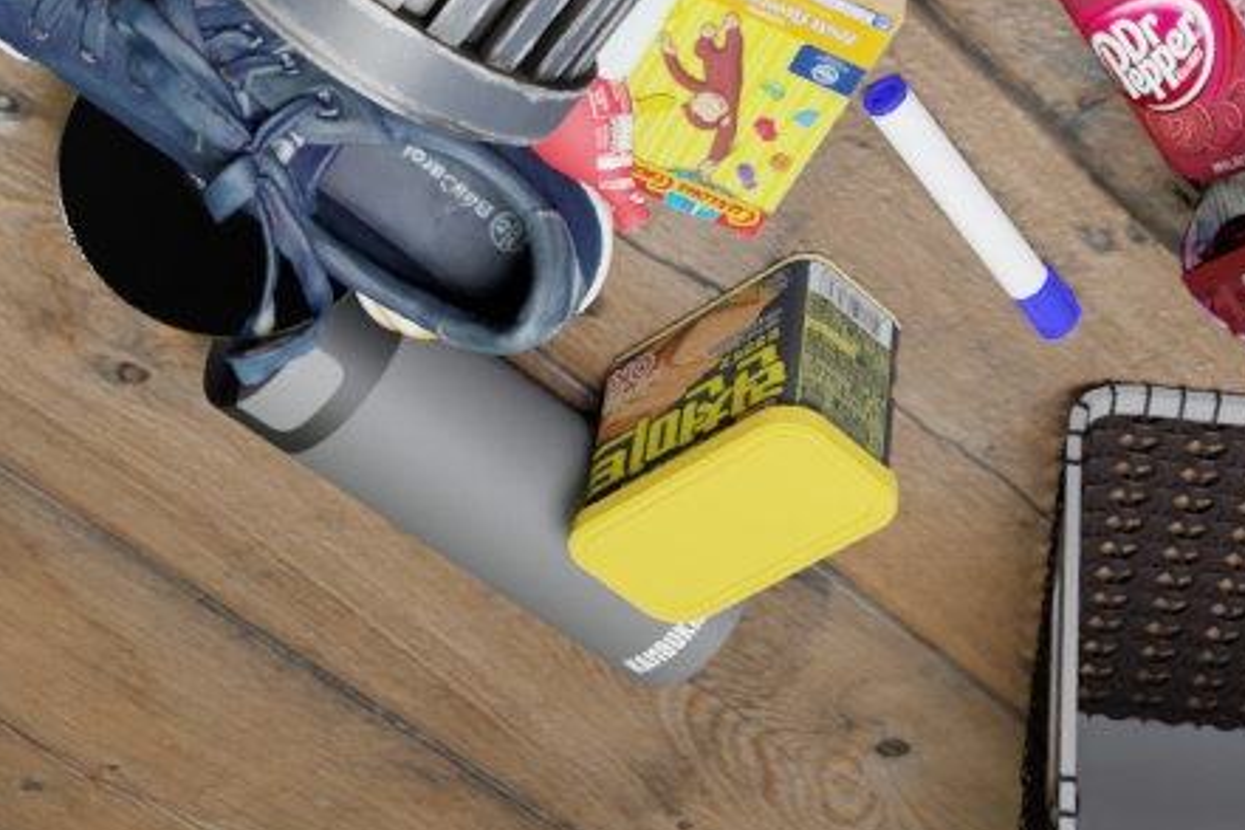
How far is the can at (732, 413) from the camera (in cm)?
106.3
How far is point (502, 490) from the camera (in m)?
1.057
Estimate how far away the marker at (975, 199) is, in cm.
103.0
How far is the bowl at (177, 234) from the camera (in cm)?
99.1
